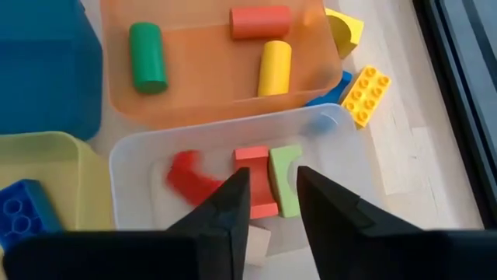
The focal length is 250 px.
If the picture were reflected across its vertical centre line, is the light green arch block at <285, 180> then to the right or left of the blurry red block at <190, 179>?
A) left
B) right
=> A) left
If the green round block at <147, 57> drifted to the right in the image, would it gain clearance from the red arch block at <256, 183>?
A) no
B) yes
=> A) no
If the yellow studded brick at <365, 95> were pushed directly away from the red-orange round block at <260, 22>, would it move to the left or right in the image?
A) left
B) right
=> B) right
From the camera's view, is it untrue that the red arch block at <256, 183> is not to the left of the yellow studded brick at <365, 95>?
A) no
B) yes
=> B) yes
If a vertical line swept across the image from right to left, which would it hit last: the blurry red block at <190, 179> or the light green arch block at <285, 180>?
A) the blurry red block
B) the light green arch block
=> A) the blurry red block
